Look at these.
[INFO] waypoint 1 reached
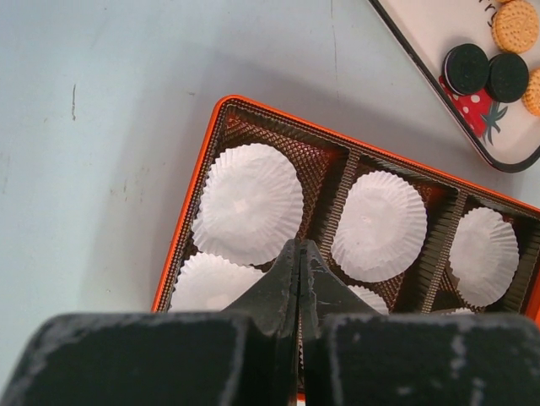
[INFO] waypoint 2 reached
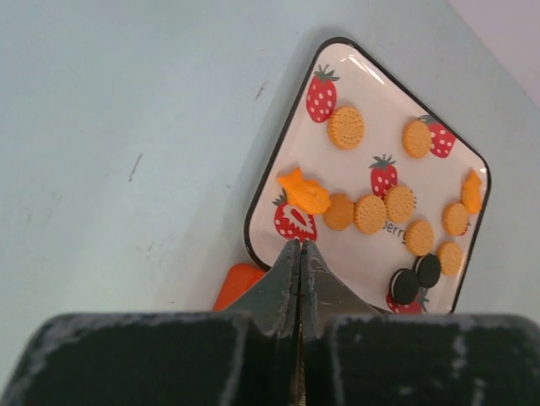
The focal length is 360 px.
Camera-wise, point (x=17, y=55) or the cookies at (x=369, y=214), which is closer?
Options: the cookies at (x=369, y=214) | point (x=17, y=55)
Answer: point (x=17, y=55)
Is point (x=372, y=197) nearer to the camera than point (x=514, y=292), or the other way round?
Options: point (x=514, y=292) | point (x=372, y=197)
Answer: point (x=372, y=197)
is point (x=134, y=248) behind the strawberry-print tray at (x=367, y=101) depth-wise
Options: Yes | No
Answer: No
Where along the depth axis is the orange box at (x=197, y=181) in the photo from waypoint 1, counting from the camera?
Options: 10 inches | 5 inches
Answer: 10 inches
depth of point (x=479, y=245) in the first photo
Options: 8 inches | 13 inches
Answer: 13 inches
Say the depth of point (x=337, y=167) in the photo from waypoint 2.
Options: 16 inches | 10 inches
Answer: 16 inches
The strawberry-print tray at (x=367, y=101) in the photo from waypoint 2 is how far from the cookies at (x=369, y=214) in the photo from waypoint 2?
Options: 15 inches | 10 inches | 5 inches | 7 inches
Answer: 5 inches
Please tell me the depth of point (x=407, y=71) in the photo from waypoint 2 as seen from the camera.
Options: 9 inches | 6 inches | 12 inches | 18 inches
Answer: 18 inches
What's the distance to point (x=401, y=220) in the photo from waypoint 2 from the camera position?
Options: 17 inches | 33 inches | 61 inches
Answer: 17 inches
